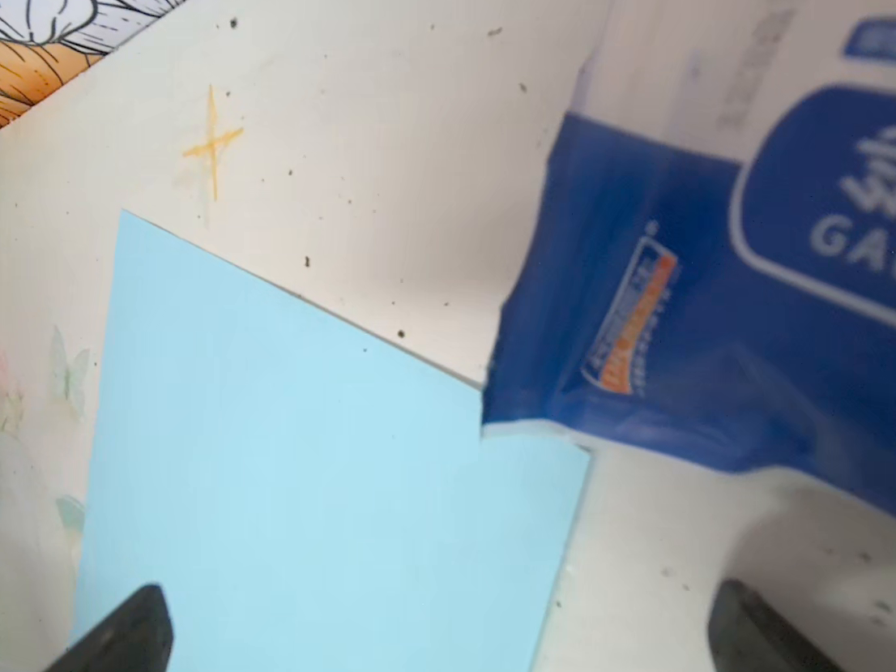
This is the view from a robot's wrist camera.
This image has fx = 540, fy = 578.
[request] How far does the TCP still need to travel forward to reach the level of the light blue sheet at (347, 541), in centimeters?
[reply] 5.4
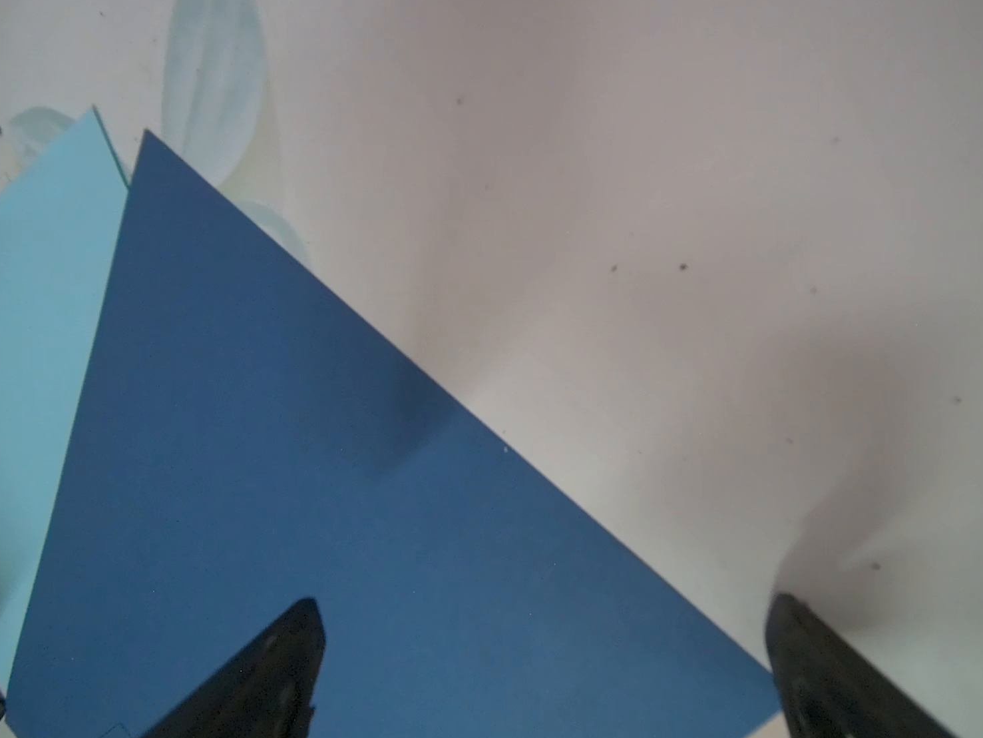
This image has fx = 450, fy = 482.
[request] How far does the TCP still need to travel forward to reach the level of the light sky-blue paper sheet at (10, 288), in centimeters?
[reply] 9.3
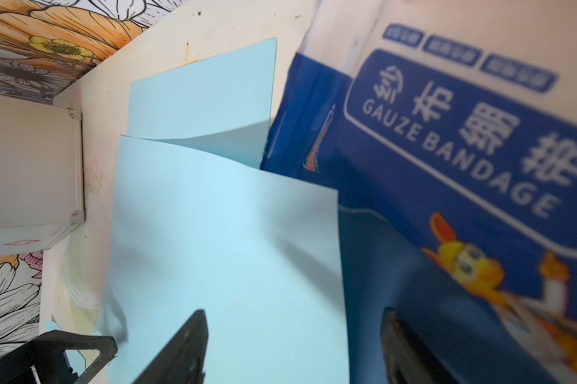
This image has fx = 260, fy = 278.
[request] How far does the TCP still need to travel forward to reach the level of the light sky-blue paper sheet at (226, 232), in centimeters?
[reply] 7.0
